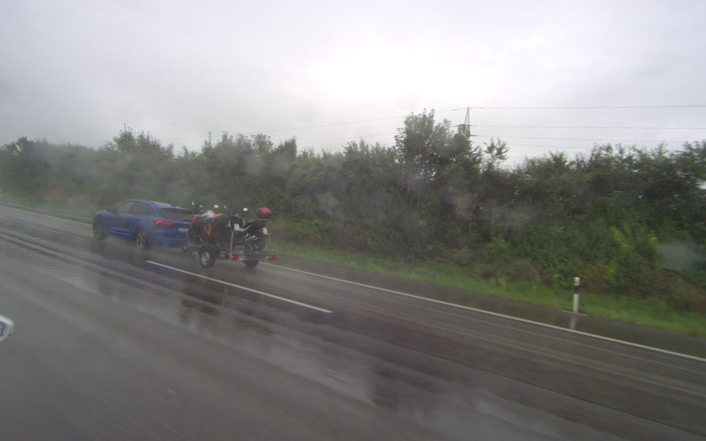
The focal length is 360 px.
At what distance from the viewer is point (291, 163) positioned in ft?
86.5

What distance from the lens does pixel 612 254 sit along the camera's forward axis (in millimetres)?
14267

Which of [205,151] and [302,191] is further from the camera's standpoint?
[205,151]

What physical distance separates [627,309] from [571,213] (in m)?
6.70

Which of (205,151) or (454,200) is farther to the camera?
(205,151)

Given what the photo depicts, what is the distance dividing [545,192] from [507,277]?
6476mm

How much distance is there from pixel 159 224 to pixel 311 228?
35.1ft

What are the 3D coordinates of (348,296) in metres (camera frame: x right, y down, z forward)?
(-0.12, 1.36, 7.80)

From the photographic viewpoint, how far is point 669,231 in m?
15.3

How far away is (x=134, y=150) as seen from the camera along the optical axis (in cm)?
4006

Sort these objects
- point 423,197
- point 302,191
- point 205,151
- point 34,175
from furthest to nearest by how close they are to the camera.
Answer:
1. point 34,175
2. point 205,151
3. point 302,191
4. point 423,197

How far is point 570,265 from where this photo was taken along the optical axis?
47.2ft

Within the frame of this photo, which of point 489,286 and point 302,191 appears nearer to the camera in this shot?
point 489,286

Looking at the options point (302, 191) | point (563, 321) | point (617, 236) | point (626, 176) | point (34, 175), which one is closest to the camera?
point (563, 321)

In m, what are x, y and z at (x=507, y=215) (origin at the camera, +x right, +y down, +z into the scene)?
(8.06, -0.76, 19.12)

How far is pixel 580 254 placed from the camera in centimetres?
1475

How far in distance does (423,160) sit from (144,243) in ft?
51.6

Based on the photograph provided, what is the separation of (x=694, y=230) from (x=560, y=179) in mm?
5407

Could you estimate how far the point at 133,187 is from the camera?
34.8 m

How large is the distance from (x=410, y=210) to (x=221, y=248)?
1397cm

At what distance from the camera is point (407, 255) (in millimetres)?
18033

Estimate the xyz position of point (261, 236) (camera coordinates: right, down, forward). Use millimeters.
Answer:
(-2340, 152, 9134)

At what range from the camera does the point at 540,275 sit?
48.8 ft
